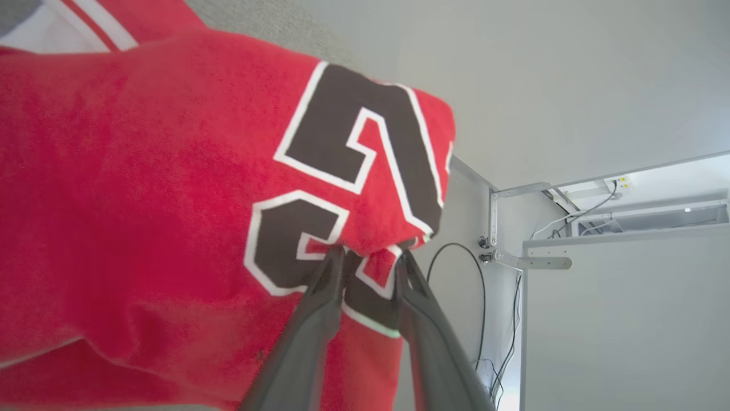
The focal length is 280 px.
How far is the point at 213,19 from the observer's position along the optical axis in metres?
0.187
